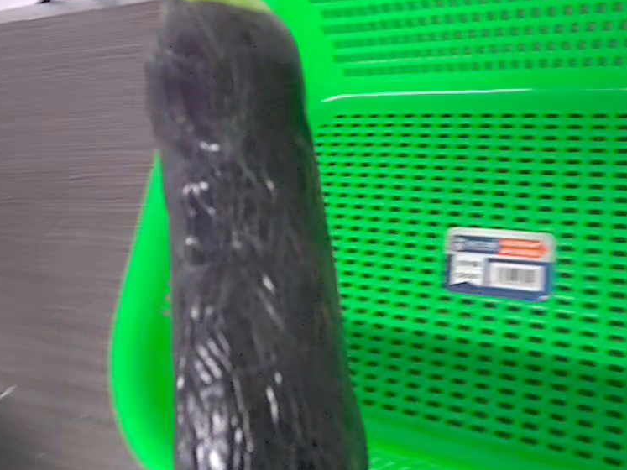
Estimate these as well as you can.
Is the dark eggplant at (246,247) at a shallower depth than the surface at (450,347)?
Yes.
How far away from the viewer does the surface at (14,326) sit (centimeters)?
44.8
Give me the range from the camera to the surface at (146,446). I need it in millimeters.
265
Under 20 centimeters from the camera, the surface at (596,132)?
No.
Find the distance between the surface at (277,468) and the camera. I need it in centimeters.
6.9
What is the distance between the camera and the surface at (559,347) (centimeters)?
29.6
